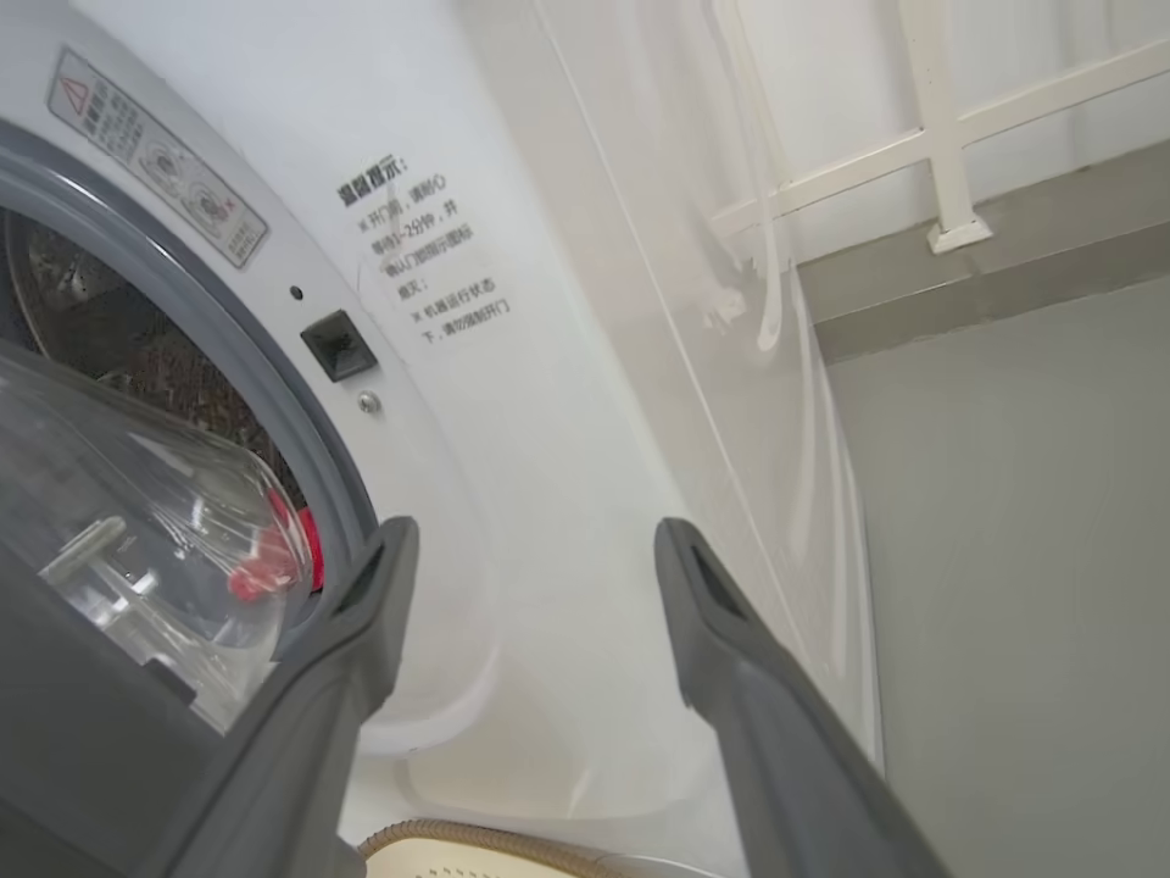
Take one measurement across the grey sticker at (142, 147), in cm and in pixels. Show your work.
Real size ≈ 8.2 cm
Opposite edges: (55, 74), (258, 244)
Apparent size = √((258 - 55)² + (244 - 74)²) = 265 px
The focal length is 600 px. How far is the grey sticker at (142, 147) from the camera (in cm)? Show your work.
Distance from the camera = focal length · real size / apparent size = 600 · 8.2 / 265 = 18.6 cm
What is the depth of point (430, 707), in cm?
35.8
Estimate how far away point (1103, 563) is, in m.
0.49
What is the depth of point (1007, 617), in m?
0.50
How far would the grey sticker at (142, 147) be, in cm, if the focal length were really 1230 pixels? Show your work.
Distance from the camera = focal length · real size / apparent size = 1230 · 8.2 / 265 = 38.1 cm
